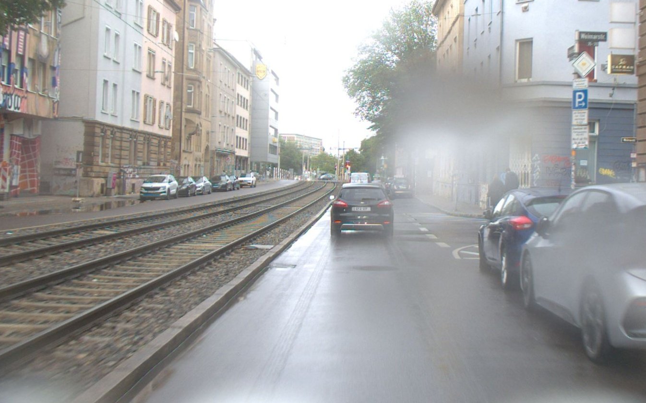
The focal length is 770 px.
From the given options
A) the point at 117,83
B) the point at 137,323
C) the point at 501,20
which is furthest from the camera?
the point at 117,83

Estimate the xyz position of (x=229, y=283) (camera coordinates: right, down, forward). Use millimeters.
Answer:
(-1343, 1127, 11333)

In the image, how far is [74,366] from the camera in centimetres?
653

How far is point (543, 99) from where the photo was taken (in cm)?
3268

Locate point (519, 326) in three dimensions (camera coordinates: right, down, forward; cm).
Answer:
(220, 134, 860)

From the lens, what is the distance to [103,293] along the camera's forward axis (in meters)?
10.9

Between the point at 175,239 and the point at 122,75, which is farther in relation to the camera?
the point at 122,75

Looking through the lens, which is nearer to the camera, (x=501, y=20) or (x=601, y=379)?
(x=601, y=379)

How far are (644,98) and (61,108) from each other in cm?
3996

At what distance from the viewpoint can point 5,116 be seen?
136ft

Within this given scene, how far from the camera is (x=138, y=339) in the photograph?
7392 mm

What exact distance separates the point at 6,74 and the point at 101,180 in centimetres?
1169

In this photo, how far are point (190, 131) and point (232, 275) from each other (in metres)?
62.9

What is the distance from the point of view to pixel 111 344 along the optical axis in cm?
742

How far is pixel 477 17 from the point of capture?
43.2m

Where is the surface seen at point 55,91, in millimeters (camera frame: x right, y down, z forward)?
(-15303, -6023, 45598)

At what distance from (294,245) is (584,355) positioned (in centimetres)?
1300

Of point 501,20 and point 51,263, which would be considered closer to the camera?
point 51,263

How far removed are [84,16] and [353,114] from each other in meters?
31.3

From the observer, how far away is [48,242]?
1834 cm

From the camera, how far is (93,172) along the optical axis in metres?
49.2

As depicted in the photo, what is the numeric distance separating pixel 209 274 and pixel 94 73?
39.1m

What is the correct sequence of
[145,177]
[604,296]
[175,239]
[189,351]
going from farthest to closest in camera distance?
[145,177] → [175,239] → [189,351] → [604,296]
